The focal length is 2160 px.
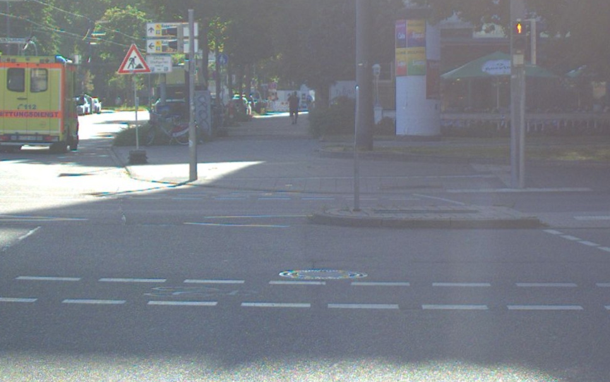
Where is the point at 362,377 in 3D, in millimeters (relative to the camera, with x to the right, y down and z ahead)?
(334, 1065, 12527)

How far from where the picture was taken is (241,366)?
42.2ft

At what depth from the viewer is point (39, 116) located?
61203 millimetres

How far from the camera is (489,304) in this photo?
1675 centimetres

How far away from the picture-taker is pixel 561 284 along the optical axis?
18.4 m

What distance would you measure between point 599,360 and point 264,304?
3767mm

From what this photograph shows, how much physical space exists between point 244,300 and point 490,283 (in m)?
2.62

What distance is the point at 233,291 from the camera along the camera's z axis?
57.9 ft

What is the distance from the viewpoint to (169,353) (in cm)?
1348

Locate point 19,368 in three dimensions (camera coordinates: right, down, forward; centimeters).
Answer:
(-165, 102, 1259)

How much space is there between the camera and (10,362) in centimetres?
1287

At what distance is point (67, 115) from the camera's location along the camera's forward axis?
61.3m

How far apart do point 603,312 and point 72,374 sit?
17.3 feet

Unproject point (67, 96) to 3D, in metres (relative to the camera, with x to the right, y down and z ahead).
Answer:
(-6.70, -2.65, 61.19)

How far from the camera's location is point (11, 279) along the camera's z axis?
18.3 meters
